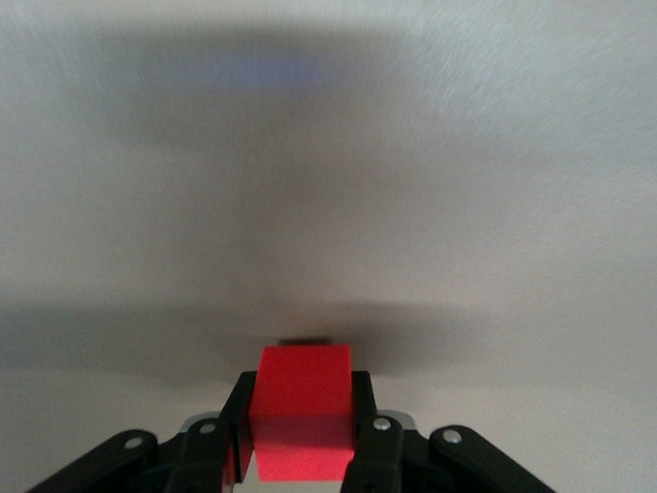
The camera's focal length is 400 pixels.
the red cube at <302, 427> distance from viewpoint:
131 mm
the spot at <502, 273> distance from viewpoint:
149 mm
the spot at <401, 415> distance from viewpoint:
173 mm
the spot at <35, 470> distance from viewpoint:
198 mm
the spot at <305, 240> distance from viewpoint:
145 mm
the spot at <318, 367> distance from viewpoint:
148 mm
